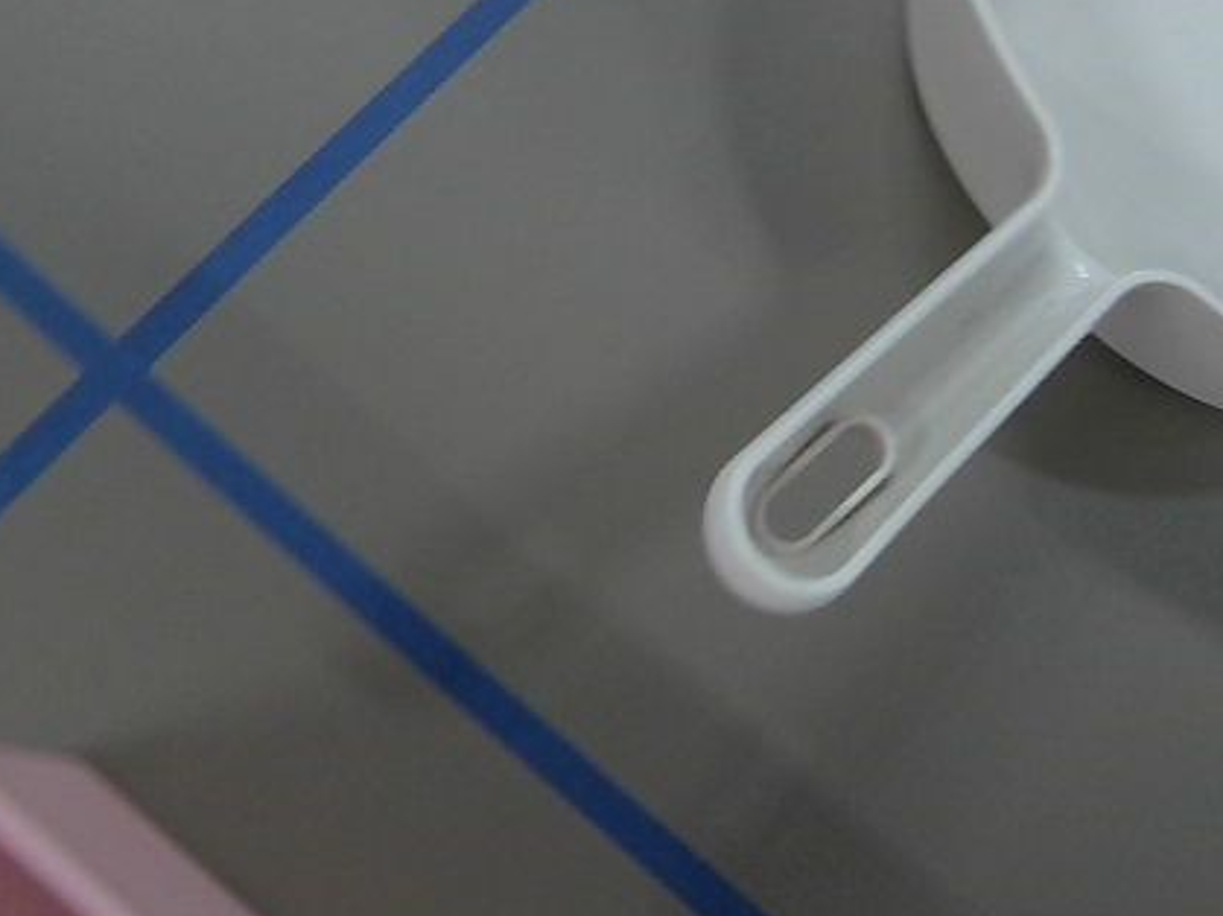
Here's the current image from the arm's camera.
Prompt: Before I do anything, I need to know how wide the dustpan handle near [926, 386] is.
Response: Approximately 3.3 cm.

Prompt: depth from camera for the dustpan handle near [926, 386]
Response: Around 31.3 cm.

